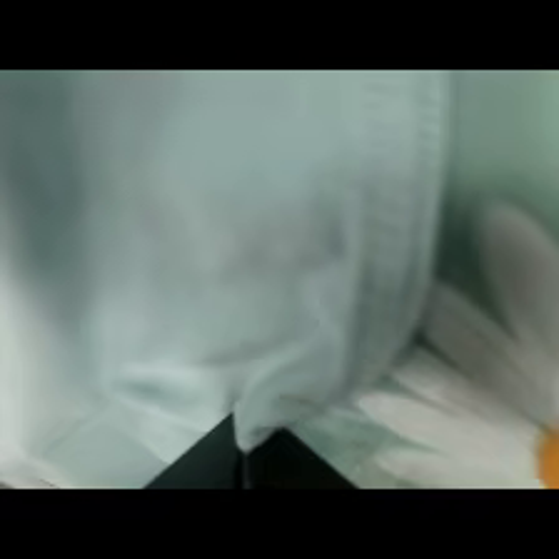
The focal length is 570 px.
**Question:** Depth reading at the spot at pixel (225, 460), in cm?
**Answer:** 15.0 cm.

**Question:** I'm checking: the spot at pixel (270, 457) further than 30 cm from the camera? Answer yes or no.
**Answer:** No.

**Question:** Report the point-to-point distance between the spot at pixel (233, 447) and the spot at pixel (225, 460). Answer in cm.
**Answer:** 1.0 cm.

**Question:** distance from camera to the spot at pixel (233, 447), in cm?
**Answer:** 16.0 cm.

